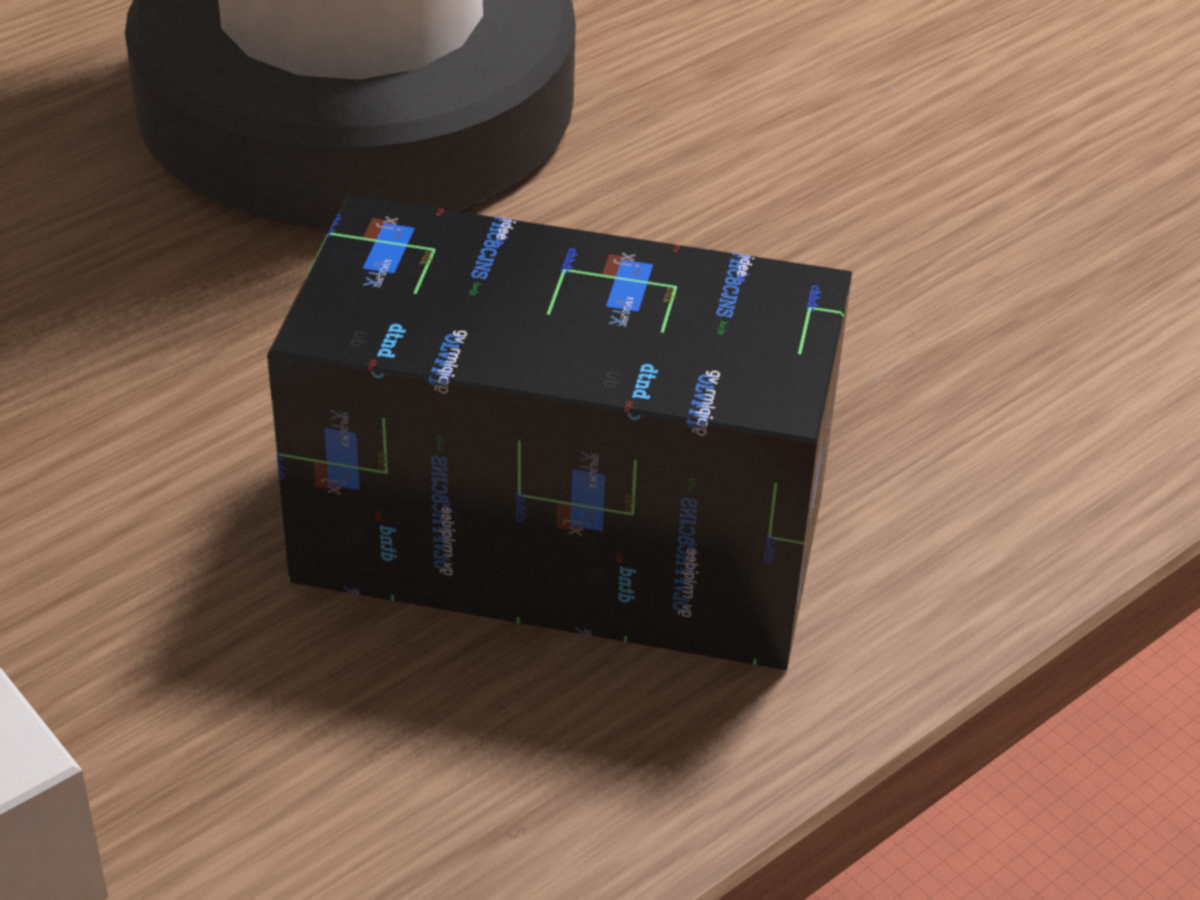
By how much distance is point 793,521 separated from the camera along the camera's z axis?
1.545 ft

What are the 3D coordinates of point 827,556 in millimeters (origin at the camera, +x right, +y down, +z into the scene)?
(56, 26, 532)

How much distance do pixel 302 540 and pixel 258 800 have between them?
0.066 m

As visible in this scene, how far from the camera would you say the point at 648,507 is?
0.477 meters

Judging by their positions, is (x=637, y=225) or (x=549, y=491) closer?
(x=549, y=491)

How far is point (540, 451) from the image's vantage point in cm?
47.3

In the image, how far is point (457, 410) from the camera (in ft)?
1.541

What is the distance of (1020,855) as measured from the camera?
1.223 meters

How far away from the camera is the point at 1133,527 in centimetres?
54.2

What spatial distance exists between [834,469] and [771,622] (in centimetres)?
7.3

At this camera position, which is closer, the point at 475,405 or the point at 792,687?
the point at 475,405

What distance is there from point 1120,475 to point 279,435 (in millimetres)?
216

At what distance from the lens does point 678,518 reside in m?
0.477

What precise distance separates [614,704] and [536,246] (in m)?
0.106

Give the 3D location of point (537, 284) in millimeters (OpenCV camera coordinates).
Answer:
(-14, -37, 490)

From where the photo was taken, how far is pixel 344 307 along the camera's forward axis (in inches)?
18.96

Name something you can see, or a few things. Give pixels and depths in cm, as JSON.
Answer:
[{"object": "box", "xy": [558, 427], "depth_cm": 46.7}]

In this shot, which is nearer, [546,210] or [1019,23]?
[546,210]
